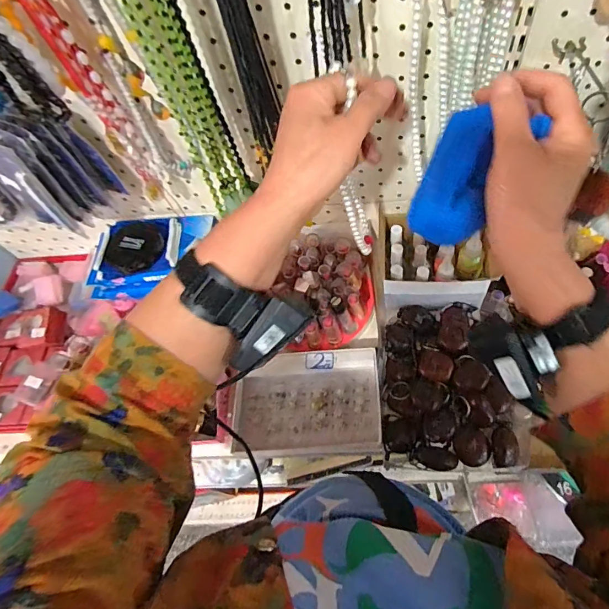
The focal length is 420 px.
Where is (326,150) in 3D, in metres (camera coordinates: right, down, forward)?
(0.017, -0.107, 0.287)

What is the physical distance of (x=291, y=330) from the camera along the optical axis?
0.317m

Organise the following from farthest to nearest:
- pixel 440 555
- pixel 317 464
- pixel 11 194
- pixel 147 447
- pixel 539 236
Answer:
pixel 317 464 > pixel 11 194 > pixel 147 447 > pixel 440 555 > pixel 539 236

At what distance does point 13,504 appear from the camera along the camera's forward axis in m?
0.264

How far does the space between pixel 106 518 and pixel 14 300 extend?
1.769 feet

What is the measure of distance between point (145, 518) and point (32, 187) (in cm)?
36.8

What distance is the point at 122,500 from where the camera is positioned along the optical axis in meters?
0.276

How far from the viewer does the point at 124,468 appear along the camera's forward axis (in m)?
0.287

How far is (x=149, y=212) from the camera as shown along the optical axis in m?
0.615

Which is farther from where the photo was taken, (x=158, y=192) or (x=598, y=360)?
(x=158, y=192)

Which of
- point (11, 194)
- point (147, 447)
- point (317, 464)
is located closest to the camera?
point (147, 447)

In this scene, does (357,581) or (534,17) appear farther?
(534,17)

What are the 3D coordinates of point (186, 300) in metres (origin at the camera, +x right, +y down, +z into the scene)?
(-0.080, -0.003, 0.310)

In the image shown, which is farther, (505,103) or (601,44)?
(601,44)

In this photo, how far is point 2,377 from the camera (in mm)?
628

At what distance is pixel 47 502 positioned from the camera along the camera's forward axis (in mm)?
259

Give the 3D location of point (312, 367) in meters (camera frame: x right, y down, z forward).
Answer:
(0.014, 0.081, 0.554)

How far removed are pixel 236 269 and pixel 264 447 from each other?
31.4 centimetres

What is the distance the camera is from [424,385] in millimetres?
531

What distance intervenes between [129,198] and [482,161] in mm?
489

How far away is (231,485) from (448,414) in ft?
1.484

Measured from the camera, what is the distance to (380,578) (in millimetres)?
277

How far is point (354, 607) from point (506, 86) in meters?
0.348
